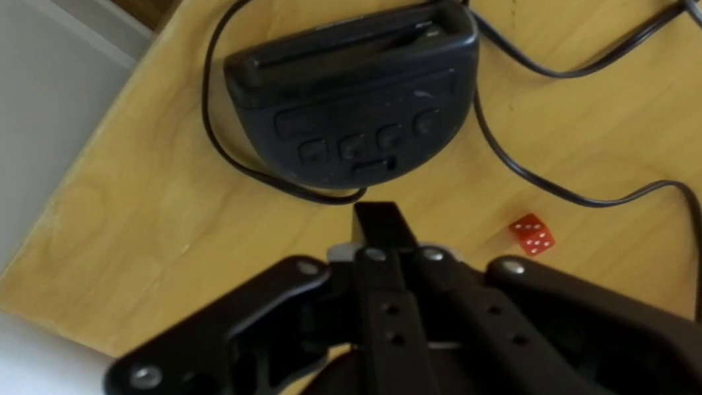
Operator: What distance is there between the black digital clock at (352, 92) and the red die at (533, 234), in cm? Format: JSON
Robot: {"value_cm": 15}
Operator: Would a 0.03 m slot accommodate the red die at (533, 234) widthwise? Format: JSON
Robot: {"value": true}
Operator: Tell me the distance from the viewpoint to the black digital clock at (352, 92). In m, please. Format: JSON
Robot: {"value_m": 0.18}
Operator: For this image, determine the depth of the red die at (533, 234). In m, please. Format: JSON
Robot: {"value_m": 0.26}
